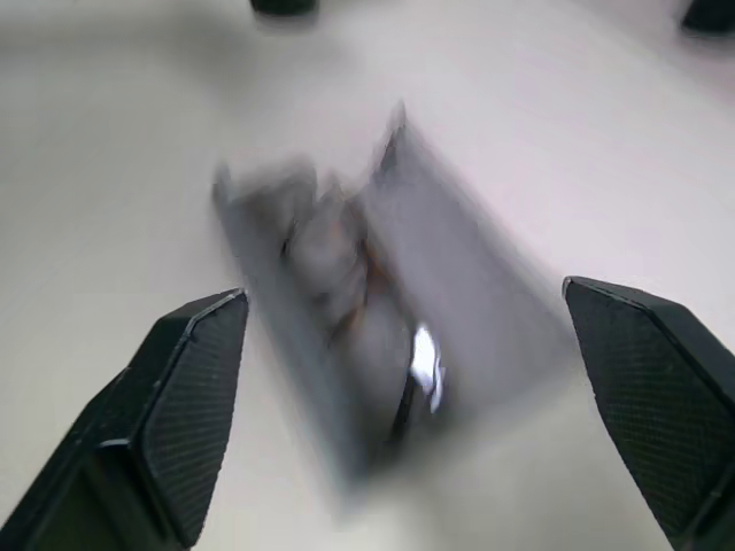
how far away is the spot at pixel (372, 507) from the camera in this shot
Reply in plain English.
The spot at pixel (372, 507) lies at roughly 16.7 cm from the camera.
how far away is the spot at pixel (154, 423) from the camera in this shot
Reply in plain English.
The spot at pixel (154, 423) lies at roughly 5.9 cm from the camera.
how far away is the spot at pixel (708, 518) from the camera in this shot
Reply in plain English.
The spot at pixel (708, 518) lies at roughly 6.0 cm from the camera.
